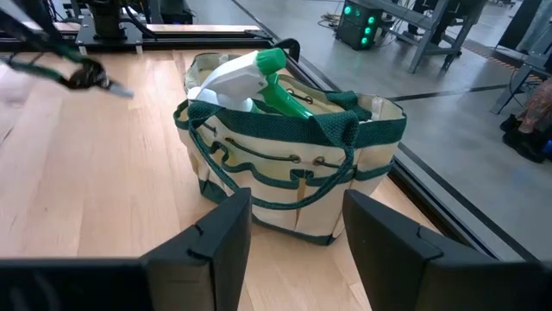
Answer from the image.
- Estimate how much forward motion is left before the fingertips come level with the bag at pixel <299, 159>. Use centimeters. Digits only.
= 11.4
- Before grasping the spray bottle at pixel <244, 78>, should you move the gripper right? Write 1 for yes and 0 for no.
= 0
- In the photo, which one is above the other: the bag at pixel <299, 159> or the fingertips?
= the bag at pixel <299, 159>
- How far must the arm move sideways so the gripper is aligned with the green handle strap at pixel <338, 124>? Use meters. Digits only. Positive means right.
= +0.034
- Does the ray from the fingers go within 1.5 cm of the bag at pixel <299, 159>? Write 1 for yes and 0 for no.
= 0
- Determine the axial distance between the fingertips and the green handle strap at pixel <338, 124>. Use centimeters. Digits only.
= 10.1
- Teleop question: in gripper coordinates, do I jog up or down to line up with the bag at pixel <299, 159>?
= down
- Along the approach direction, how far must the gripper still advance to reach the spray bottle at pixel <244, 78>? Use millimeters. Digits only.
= 138
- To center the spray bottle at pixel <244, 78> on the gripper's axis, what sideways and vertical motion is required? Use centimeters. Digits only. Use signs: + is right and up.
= [-3.6, +3.5]
